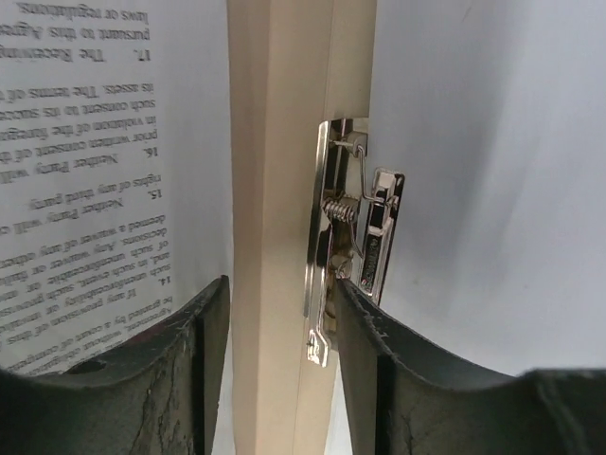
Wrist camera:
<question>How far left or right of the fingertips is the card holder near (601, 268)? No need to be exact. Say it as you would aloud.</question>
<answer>Can't see any card holder</answer>
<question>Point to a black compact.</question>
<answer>Not found</answer>
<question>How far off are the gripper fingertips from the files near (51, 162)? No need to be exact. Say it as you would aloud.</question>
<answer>Eighty millimetres</answer>
